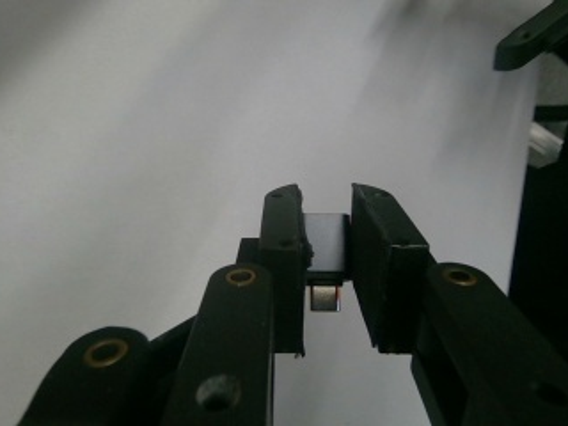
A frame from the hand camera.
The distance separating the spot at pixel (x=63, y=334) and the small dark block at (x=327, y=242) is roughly 106 mm.
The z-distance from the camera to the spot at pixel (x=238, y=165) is 181 mm.
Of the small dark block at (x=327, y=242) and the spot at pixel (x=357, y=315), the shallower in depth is the small dark block at (x=327, y=242).
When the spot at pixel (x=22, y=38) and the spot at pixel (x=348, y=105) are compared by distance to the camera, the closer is the spot at pixel (x=22, y=38).
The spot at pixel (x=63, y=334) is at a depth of 138 mm.
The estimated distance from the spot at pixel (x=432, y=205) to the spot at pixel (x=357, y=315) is 77 mm.
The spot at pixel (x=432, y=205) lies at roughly 209 mm from the camera.
